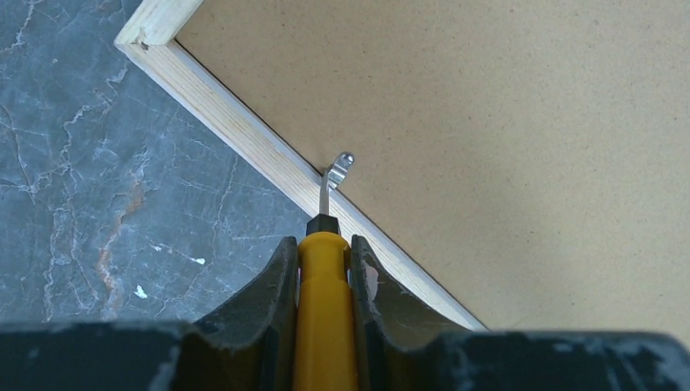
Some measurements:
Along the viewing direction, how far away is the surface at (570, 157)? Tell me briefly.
The surface at (570, 157) is at a depth of 0.20 m.

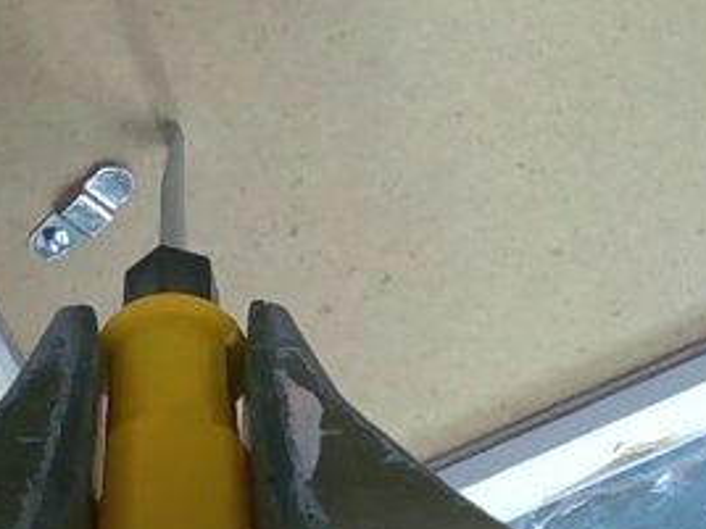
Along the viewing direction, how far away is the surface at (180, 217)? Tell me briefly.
The surface at (180, 217) is at a depth of 0.20 m.

